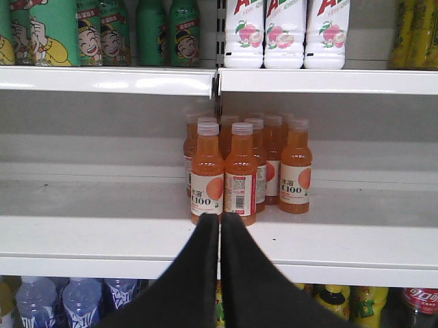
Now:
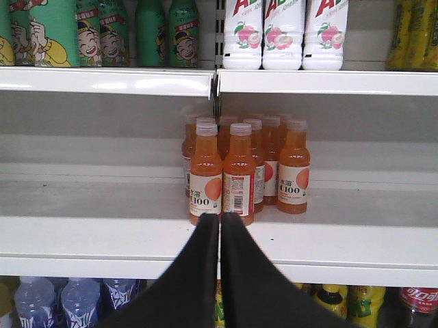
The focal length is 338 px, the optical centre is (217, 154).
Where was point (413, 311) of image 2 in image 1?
[416, 311]
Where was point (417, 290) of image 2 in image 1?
[420, 290]
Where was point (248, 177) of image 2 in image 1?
[249, 177]
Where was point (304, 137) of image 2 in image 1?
[306, 137]
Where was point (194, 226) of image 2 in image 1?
[194, 226]
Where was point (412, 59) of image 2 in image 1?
[414, 57]
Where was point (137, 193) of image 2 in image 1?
[139, 192]
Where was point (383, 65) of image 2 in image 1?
[385, 64]
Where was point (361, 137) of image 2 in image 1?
[363, 137]
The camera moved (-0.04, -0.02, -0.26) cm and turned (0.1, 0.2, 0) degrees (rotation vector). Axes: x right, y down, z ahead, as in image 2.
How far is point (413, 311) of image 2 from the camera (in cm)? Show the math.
Same point in image 1: (416, 311)
Lens distortion: small
Corrected for the turn = (416, 311) rotated by (-0.1, -0.2, 0) degrees = (415, 311)
Shift in x = 415 - 413 = 2 px, too small to triangulate
Depth ~ 71.4 cm
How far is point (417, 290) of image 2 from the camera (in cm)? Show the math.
Same point in image 1: (420, 290)
Lens distortion: small
Corrected for the turn = (420, 290) rotated by (-0.1, -0.2, 0) degrees = (419, 290)
Shift in x = 419 - 417 = 2 px, too small to triangulate
Depth ~ 70.3 cm
